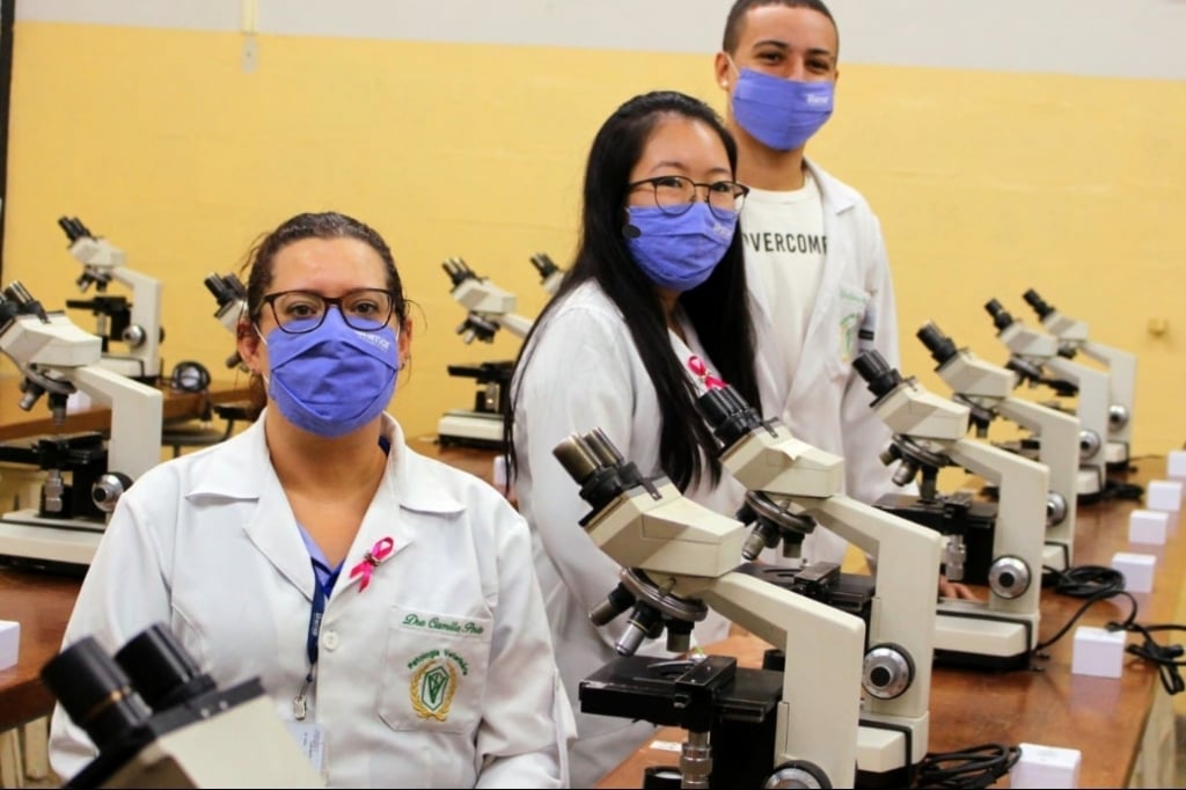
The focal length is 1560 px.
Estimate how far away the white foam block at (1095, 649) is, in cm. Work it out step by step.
Edges: (1071, 652), (1125, 652)
Real size ≈ 7.9 cm
Size in the image = 1125 - 1071 = 54 px
Depth = focal length * real size / size in the image = 1560 * 7.9 / 54 = 228.2 cm
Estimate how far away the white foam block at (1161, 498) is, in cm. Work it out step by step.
Edges: (1145, 496), (1182, 496)
Real size ≈ 9.4 cm
Size in the image = 1182 - 1145 = 37 px
Depth = focal length * real size / size in the image = 1560 * 9.4 / 37 = 396.3 cm
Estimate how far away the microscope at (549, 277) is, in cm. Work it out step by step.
Edges: (535, 253), (555, 293)
Real size ≈ 14.1 cm
Size in the image = sqrt((555 - 535)^2 + (293 - 253)^2) = 45 px
Depth = focal length * real size / size in the image = 1560 * 14.1 / 45 = 488.8 cm
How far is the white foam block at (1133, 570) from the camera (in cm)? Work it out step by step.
Edges: (1111, 565), (1156, 565)
Real size ≈ 8.5 cm
Size in the image = 1156 - 1111 = 45 px
Depth = focal length * real size / size in the image = 1560 * 8.5 / 45 = 294.7 cm
